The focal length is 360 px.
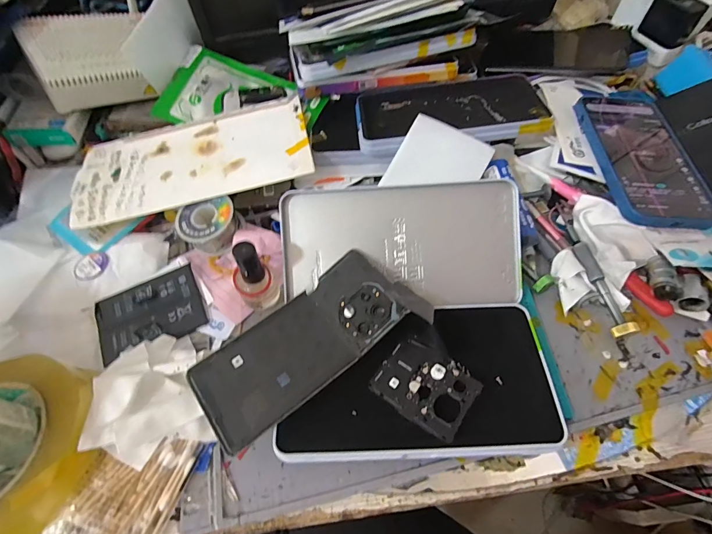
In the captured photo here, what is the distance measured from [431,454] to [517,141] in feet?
1.04

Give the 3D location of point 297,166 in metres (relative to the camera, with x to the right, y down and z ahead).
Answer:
(-0.055, -0.095, 0.343)

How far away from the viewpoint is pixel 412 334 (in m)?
0.28

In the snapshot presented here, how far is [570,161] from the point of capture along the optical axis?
344mm

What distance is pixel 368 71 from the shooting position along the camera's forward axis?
383mm

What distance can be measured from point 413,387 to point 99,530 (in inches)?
8.51

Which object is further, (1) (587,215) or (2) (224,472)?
(1) (587,215)

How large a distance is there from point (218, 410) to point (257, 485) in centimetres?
5.8

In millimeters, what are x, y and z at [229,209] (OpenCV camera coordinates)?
(-116, -53, 333)

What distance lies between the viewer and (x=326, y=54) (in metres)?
0.37

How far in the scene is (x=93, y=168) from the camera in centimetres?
37.7

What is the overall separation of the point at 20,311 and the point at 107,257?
7.8 cm

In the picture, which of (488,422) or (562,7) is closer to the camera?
(488,422)

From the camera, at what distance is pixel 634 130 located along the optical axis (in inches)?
13.84

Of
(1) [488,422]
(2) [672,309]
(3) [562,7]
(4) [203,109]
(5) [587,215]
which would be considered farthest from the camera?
(3) [562,7]

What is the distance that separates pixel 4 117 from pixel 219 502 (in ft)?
1.47

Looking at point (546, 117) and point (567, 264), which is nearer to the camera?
point (567, 264)

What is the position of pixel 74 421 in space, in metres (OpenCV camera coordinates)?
(-0.185, 0.101, 0.238)

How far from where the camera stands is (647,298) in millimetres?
295

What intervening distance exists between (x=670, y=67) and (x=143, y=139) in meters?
0.60

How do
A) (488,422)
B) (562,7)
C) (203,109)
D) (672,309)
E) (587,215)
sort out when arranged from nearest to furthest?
(488,422)
(672,309)
(587,215)
(203,109)
(562,7)

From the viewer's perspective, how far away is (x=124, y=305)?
315 millimetres

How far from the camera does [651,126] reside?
36.0cm
